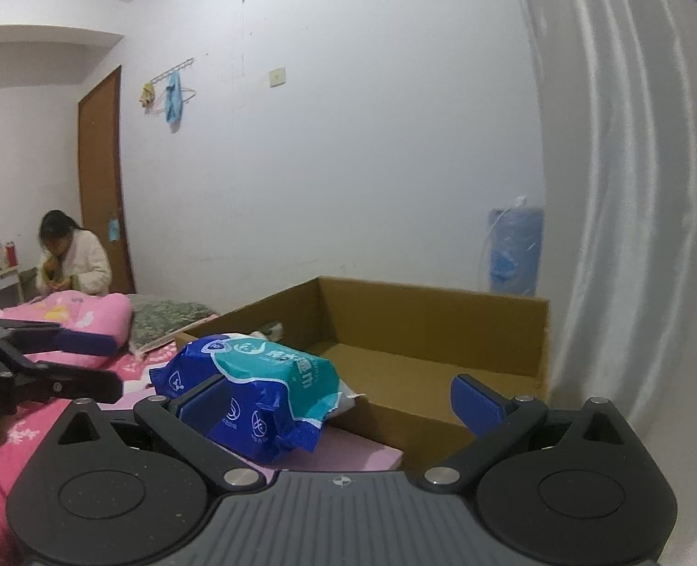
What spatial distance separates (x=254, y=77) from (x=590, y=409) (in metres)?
1.725

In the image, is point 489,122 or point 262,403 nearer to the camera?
point 262,403

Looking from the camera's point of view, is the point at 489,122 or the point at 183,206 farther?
the point at 183,206

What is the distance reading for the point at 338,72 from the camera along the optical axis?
3.983ft

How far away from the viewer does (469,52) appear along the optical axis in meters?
0.978

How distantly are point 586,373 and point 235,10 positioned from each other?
6.693 feet

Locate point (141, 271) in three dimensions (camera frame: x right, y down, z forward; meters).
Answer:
(-1.377, -0.084, 2.015)

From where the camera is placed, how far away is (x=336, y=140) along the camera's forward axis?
1286 millimetres

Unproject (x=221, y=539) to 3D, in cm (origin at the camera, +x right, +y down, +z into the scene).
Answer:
(-1.7, 3.5, 3.5)

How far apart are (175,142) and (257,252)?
2.757ft

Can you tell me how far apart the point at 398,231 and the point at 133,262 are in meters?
1.828

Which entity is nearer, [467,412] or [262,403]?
[467,412]

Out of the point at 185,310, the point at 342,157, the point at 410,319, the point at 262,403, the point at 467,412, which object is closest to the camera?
the point at 467,412

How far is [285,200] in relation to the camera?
144.8cm

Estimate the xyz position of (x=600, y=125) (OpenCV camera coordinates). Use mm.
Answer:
(369, -233, 367)

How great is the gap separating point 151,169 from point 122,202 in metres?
0.427

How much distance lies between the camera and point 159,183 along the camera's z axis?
5.768 feet

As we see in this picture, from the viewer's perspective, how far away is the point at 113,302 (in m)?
0.645

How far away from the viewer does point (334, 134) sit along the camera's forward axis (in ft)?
4.218

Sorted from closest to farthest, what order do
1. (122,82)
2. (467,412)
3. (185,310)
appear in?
(467,412) → (185,310) → (122,82)

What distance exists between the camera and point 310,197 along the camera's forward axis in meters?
1.394

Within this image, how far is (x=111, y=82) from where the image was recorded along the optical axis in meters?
1.740

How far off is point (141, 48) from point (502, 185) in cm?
231.0
